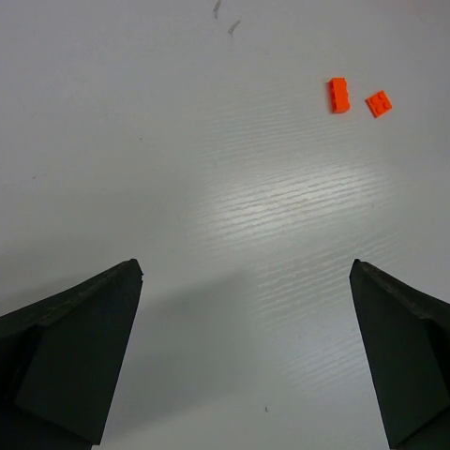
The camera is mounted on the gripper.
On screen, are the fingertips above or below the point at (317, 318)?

Above.

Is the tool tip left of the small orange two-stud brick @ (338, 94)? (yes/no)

Yes.

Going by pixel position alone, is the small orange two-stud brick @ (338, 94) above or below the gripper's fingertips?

Above.

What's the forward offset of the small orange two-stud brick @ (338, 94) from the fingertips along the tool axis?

About 16.0 cm.

